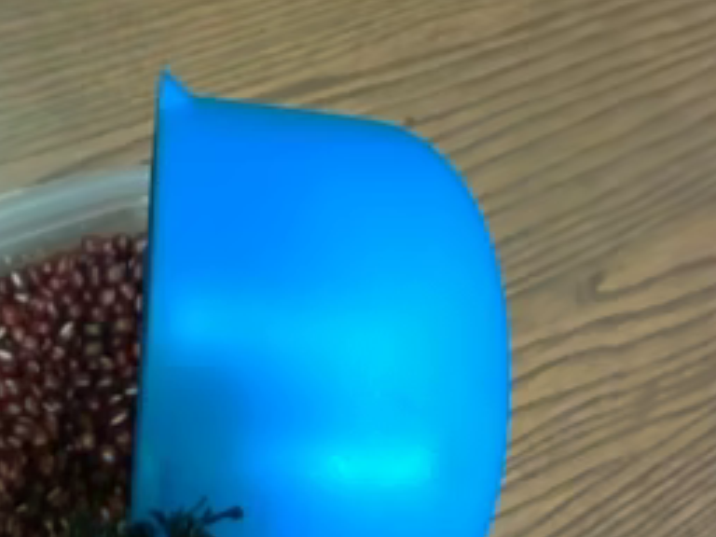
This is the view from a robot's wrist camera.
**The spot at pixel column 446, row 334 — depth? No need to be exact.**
12 centimetres

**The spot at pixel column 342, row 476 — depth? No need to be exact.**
11 centimetres

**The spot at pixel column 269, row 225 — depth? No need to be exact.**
11 centimetres

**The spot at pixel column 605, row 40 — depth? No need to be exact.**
44 centimetres

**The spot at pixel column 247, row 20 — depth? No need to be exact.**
36 centimetres

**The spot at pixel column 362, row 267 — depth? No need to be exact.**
12 centimetres

